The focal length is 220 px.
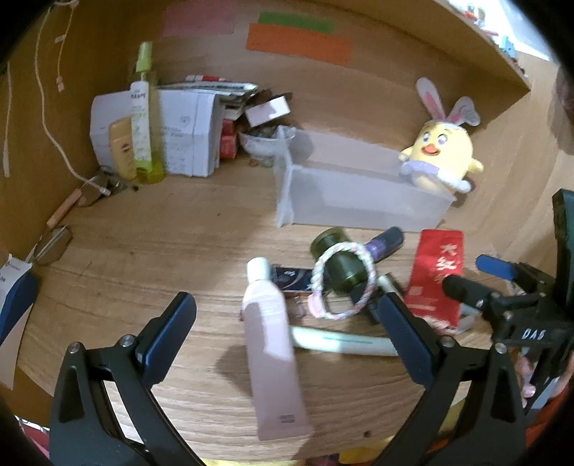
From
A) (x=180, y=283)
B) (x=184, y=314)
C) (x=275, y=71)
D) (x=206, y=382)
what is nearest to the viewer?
(x=184, y=314)

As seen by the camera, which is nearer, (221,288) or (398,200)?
(221,288)

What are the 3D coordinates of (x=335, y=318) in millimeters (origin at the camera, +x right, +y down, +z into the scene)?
(39, 69, 163)

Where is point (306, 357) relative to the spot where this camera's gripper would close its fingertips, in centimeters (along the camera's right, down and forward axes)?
(1.5, 6.0, 1.6)

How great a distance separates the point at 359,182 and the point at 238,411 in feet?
0.778

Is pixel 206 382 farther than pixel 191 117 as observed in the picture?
No

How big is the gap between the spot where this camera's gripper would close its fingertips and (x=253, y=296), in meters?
0.043

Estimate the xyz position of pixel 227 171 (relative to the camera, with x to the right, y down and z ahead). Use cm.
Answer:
(-9.9, -10.1, 34.6)

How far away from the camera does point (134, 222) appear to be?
8.81 inches

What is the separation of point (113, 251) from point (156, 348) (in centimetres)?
18.5

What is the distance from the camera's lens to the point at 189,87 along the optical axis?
25.9 centimetres

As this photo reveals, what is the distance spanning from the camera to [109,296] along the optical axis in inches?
5.77

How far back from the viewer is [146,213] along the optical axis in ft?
0.783

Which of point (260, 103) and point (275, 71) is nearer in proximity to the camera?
point (260, 103)

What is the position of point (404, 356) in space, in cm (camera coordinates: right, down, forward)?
(4.9, 5.2, 7.2)

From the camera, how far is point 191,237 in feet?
0.728

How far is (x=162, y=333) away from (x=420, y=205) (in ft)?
1.003

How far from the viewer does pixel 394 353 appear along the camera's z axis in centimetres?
14.1

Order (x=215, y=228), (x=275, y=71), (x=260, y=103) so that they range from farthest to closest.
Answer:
(x=275, y=71) → (x=260, y=103) → (x=215, y=228)

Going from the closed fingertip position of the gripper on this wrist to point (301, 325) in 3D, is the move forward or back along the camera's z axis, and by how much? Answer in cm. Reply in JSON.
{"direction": "forward", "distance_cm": 3.7}

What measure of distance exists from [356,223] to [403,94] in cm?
36.5

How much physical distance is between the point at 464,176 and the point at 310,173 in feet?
1.242

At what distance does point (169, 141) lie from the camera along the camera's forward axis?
0.279m

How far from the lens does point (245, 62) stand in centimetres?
32.8

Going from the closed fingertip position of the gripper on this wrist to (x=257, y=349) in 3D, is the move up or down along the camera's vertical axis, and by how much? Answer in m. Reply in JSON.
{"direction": "down", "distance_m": 0.041}

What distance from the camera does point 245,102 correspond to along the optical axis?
32.0 cm

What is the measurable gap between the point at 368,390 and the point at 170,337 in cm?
14.4
